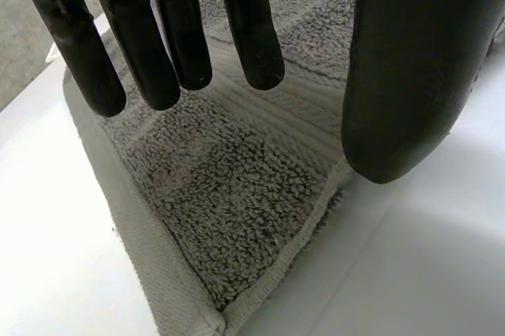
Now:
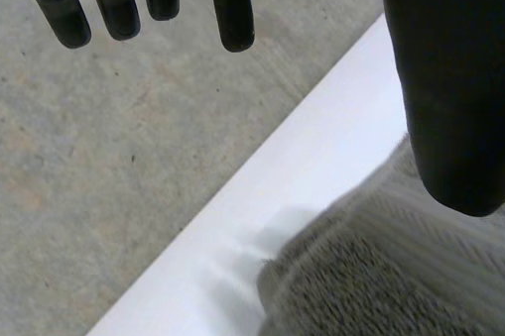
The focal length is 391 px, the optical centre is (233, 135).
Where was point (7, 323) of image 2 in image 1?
out of view
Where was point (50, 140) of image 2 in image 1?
out of view
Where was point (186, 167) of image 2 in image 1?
[34, 25]
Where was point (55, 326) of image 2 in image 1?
out of view
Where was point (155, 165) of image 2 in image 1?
[3, 20]
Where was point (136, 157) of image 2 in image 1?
out of view
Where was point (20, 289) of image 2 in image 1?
out of view
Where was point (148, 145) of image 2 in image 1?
out of view
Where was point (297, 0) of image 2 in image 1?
out of view
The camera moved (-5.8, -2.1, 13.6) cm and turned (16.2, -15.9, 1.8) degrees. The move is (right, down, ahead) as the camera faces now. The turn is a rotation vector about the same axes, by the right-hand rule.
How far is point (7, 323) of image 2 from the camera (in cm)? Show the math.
In image 1: out of view, so can't triangulate
Depth by eye: about 39.2 cm
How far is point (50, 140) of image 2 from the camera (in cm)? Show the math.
In image 1: out of view, so can't triangulate
Depth by eye: about 41.3 cm
